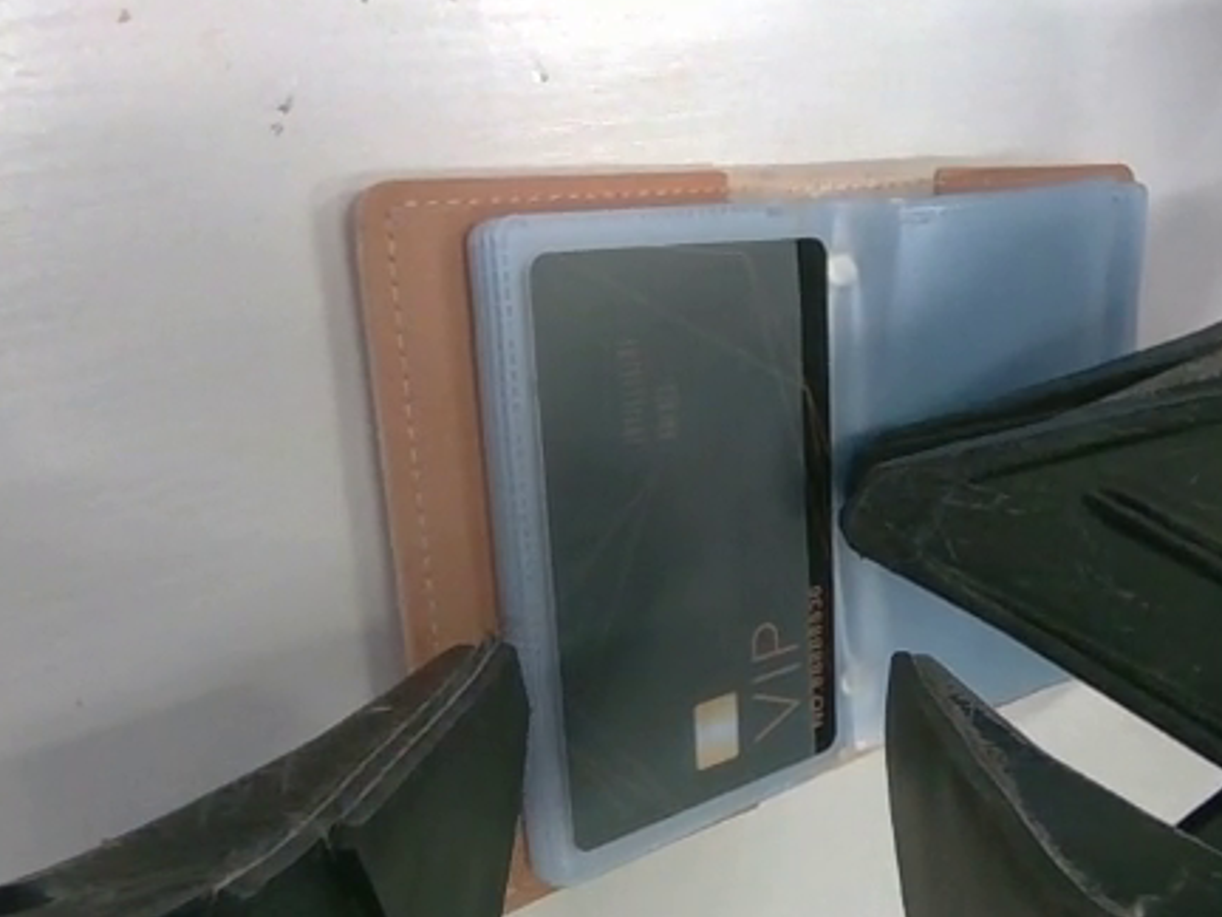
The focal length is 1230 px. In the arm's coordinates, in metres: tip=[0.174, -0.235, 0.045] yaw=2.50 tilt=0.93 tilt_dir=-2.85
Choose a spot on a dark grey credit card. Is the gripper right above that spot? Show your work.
Dark grey credit card: at (674, 329)
Spot straight below the gripper: (566, 617)
Offset right in the picture ≈ 0.017 m
Offset up in the picture ≈ 0.040 m
Picture right, in the arm's axes = (cos(yaw), sin(yaw)) = (cos(2.50), sin(2.50)) = (-0.801, 0.598)
Picture up, in the arm's axes = (-sin(yaw), cos(yaw)) = (-0.598, -0.801)
Move = offset right × picture right + offset up × picture up = 0.017 × (-0.801, 0.598) + 0.040 × (-0.598, -0.801) = (-0.038, -0.022) m
Goal = tip + move = (0.174, -0.235) + (-0.038, -0.022) = (0.136, -0.257) m
Distance to move = √((-0.038)² + (-0.022)²) = 0.044 m
Lined up (within 0.02 m)? 0.044 ≥ 0.02, so no
